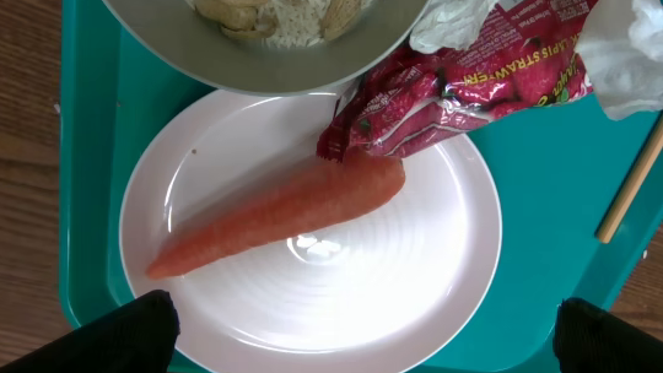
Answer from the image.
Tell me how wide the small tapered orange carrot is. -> roughly 2.4 cm
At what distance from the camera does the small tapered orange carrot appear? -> roughly 17.8 cm
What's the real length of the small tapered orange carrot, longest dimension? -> roughly 12.4 cm
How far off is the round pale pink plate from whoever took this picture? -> roughly 23.3 cm
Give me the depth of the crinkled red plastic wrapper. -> roughly 13.7 cm
